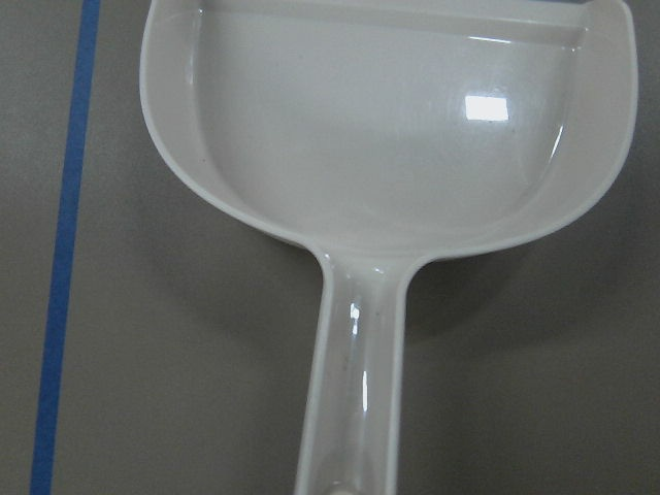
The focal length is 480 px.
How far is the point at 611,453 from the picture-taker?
225 mm

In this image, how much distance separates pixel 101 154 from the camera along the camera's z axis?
0.256 meters

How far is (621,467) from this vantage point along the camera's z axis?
22.4 centimetres

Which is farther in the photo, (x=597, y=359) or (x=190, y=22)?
(x=190, y=22)

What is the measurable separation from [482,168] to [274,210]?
11.0 centimetres

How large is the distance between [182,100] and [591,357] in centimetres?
24.3

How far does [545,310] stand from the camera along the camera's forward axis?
0.779 ft

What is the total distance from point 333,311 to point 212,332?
0.091 metres

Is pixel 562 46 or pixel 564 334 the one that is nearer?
pixel 564 334

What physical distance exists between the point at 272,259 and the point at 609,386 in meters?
0.176

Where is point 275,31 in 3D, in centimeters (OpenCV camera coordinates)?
(-3.0, -12.1, 26.5)

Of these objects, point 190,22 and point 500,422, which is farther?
point 190,22

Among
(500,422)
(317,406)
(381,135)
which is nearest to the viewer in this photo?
(317,406)

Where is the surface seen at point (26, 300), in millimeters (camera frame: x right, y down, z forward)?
(-154, 25, 242)

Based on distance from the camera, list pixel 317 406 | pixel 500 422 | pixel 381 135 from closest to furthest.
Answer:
1. pixel 317 406
2. pixel 500 422
3. pixel 381 135

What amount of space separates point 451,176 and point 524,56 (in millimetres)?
81

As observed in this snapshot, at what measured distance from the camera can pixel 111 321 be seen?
240 mm

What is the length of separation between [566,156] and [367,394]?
162 mm

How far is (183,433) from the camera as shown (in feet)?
0.753

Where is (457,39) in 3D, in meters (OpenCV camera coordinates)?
(0.069, -0.115, 0.262)

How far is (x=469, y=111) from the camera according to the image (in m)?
0.255

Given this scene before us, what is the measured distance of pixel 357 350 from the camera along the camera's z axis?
0.178 m

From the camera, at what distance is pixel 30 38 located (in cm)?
26.9
